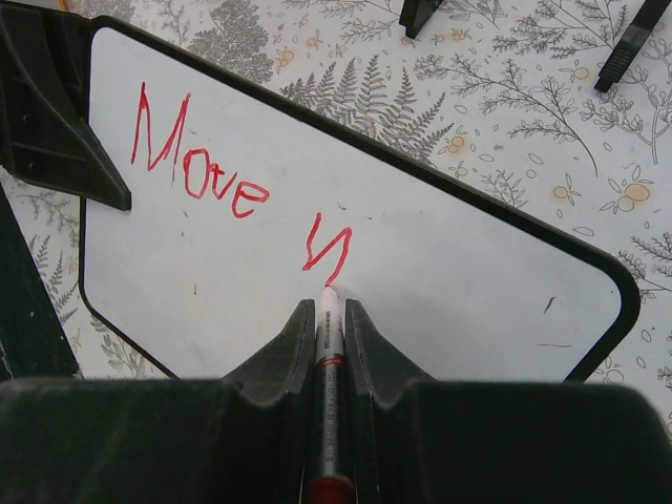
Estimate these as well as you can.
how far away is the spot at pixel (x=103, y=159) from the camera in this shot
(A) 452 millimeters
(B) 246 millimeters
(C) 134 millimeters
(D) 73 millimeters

B

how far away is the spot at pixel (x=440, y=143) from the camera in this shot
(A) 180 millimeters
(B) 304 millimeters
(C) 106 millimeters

B

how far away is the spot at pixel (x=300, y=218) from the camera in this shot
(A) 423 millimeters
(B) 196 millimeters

B

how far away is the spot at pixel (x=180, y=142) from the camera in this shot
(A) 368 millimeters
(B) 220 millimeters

B

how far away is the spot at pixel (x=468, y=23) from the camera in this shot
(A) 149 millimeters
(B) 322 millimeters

B

